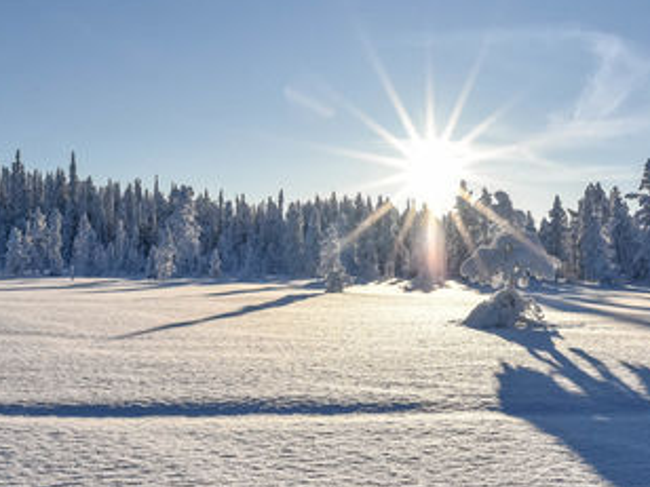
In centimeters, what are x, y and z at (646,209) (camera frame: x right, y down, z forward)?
(4339, -444, 7474)

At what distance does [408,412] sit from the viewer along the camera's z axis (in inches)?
431

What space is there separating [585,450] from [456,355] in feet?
27.7

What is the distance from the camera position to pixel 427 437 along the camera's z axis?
9.32m

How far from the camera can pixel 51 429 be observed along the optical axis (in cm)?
1008

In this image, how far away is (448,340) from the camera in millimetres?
20239

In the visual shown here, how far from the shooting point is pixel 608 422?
1011 cm

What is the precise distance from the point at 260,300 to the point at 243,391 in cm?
3001

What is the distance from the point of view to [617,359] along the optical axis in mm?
16375

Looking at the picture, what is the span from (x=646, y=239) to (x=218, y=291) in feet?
187

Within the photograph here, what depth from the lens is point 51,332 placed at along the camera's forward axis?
21451mm

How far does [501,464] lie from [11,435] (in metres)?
7.40

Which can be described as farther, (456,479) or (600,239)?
(600,239)

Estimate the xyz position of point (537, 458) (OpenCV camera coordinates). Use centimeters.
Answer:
(304, 305, 822)

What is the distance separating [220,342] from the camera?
64.1ft

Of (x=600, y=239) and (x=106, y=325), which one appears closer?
(x=106, y=325)

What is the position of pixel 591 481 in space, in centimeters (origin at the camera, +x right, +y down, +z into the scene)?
(341, 302, 729)

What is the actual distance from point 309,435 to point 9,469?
4065 millimetres

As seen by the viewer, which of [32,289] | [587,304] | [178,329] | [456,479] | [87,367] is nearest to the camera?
[456,479]

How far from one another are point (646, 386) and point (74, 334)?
58.0 ft

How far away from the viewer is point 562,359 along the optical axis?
16586mm

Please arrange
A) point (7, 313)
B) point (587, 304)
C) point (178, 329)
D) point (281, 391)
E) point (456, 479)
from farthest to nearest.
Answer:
point (587, 304), point (7, 313), point (178, 329), point (281, 391), point (456, 479)

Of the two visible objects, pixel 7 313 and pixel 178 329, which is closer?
pixel 178 329
